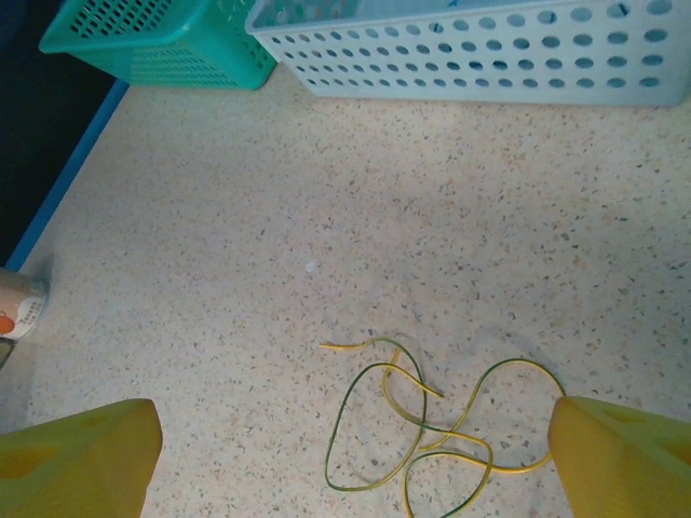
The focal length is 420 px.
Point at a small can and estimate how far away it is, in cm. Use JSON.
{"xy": [23, 294], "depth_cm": 45.8}
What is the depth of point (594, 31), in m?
0.197
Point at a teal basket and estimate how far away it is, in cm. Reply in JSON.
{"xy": [190, 43], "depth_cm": 34.6}
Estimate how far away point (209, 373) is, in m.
0.316
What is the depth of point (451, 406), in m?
0.223
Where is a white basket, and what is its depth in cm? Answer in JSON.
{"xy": [504, 51], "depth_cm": 23.0}
